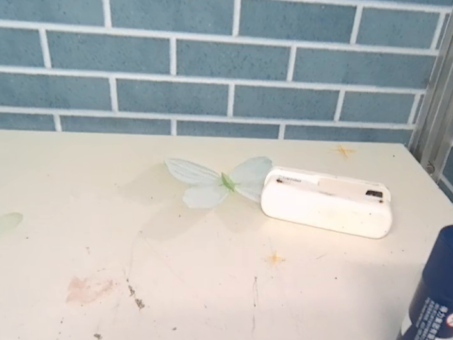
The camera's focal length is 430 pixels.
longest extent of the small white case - 4.0 inches
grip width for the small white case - 1.7 inches
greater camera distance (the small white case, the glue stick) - The small white case
